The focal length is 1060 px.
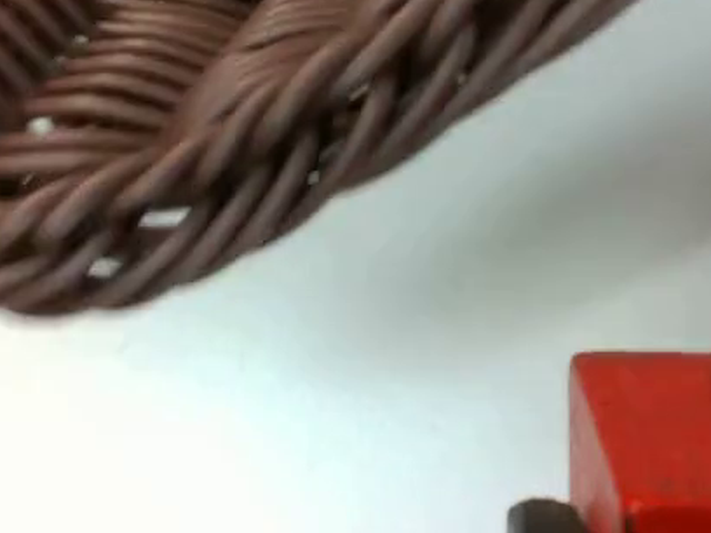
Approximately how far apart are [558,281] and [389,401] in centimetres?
3.7

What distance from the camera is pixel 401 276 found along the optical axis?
0.185 metres

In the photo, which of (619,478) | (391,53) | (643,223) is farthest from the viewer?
(643,223)

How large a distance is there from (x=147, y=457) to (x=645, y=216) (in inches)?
3.91

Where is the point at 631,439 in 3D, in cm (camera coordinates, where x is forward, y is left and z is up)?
(10.0, -2.6, -1.7)

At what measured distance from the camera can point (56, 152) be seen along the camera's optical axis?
0.420ft

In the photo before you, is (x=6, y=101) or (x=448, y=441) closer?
(x=6, y=101)

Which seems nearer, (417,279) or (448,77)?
(448,77)

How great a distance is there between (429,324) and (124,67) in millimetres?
71

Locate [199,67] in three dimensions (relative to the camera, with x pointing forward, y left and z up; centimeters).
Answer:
(14.5, 2.1, 2.7)

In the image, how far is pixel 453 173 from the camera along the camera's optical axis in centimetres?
18.0

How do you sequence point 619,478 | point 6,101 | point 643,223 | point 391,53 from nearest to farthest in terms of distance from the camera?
point 619,478 < point 391,53 < point 6,101 < point 643,223

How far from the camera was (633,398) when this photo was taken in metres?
0.113

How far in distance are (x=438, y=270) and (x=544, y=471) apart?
41mm

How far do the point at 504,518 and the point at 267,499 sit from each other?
4.3 centimetres

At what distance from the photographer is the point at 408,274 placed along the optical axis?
18.4 cm

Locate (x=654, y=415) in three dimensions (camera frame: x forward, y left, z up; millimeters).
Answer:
(107, -30, -15)

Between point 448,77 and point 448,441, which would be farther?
point 448,441

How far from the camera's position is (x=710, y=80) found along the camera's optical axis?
17.2cm

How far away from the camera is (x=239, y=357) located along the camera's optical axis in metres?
0.191

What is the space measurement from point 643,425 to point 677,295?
0.081 meters

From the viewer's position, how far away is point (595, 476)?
0.102m

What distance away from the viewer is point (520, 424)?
187mm
